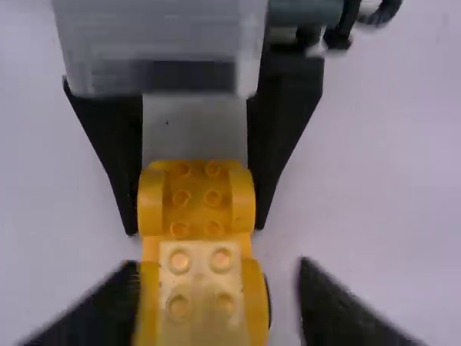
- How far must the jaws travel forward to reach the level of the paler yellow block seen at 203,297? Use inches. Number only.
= 0.4
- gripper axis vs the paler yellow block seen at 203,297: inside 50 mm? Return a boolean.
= true
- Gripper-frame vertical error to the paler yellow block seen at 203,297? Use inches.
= down 0.8
